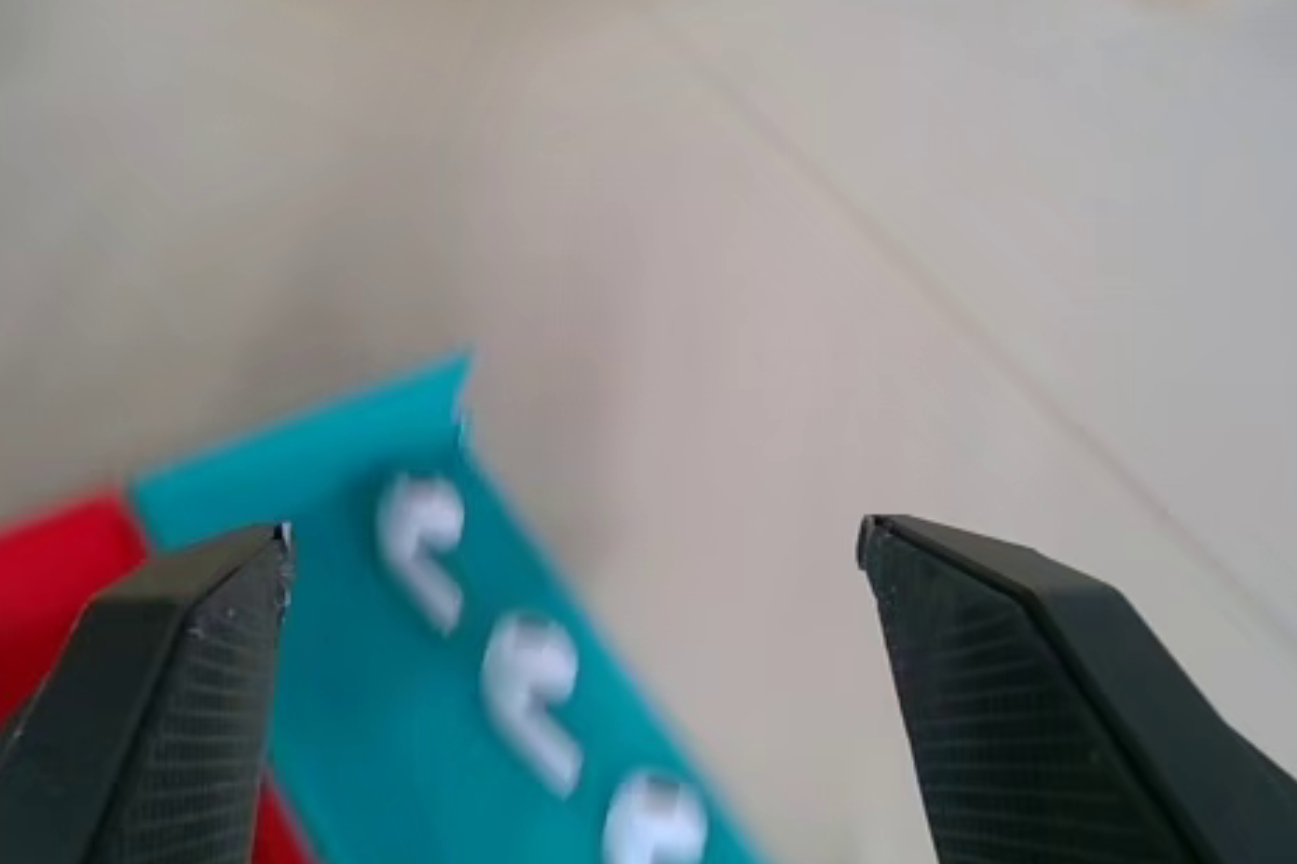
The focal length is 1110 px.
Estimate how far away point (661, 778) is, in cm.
21.7
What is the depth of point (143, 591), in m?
0.08
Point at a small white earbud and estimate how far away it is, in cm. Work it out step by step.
Location: (420, 513)
Endpoints: (420, 479), (420, 610)
Apparent size = 610 - 479 = 131 px
Real size: about 2.8 cm
Distance = focal length * real size / apparent size = 1110 * 2.8 / 131 = 23.7 cm
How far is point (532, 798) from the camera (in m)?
0.21
